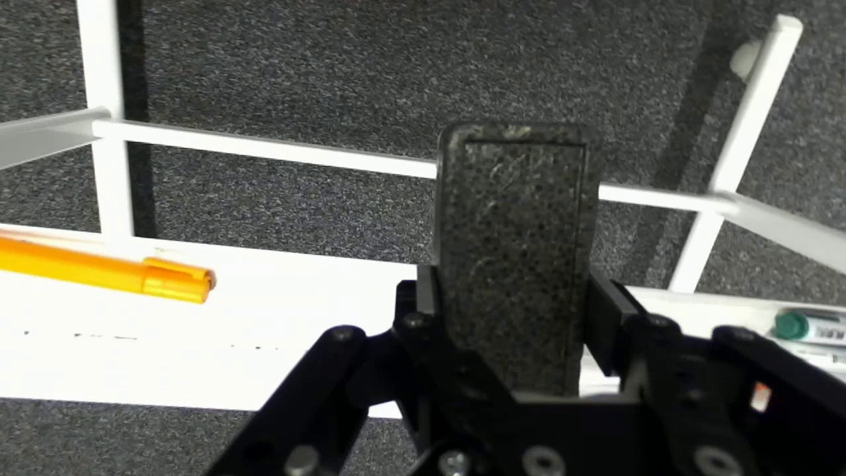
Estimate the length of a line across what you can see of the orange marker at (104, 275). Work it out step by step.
Physical size ≈ 1.7 cm
Edge pixels: (103, 288), (108, 256)
Size in pixels = √((108 - 103)² + (288 - 256)²) = 32 px
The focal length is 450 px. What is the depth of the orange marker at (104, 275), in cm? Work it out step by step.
Distance from the camera = focal length · physical size / size in pixels = 450 · 1.7 / 32 = 23.9 cm
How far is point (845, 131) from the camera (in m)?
1.084
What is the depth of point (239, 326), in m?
0.263
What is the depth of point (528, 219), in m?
0.149
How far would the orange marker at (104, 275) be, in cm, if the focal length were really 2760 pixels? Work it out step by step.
Distance from the camera = focal length · physical size / size in pixels = 2760 · 1.7 / 32 = 146.6 cm
